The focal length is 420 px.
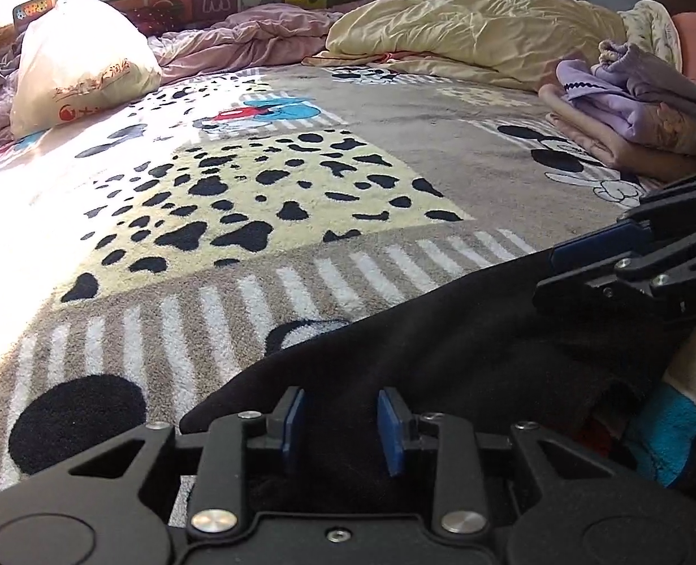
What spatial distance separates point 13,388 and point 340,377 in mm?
179

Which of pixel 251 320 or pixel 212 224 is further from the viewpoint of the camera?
pixel 212 224

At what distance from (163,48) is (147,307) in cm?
108.2

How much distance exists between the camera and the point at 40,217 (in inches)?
13.39

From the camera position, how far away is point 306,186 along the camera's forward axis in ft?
1.133

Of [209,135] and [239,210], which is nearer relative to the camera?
[239,210]

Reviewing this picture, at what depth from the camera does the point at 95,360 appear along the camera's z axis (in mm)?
189

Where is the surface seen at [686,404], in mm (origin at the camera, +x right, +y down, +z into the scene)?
(181, 62, 163)

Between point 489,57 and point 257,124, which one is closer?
point 257,124

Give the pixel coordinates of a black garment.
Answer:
[428,344]

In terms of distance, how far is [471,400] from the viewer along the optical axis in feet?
0.521

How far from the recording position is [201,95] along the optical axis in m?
0.734

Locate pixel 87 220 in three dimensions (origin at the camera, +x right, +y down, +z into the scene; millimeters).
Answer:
(-234, -59, 326)

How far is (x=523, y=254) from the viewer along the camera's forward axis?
0.272 m

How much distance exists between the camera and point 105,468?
0.235ft

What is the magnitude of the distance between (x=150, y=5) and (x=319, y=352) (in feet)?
5.142

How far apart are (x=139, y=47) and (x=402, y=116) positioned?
68.8 centimetres

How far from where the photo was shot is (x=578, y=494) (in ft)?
0.196
